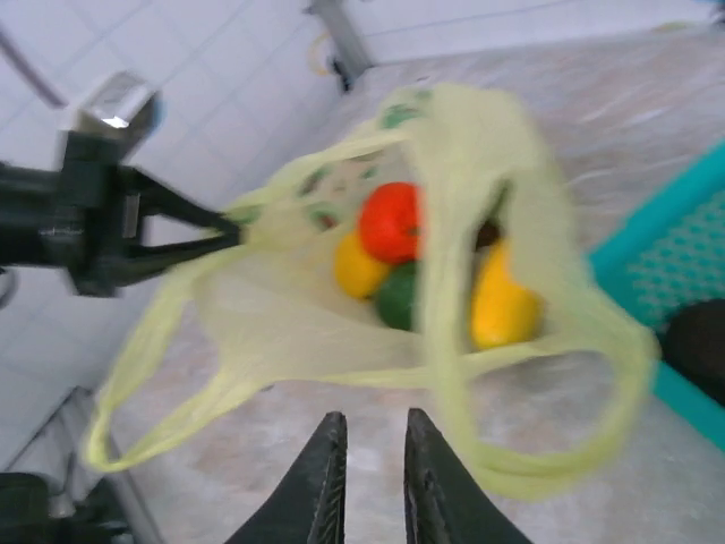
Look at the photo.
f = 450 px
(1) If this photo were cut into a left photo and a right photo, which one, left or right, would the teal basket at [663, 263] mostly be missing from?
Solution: left
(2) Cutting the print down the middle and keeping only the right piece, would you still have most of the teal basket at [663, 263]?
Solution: yes
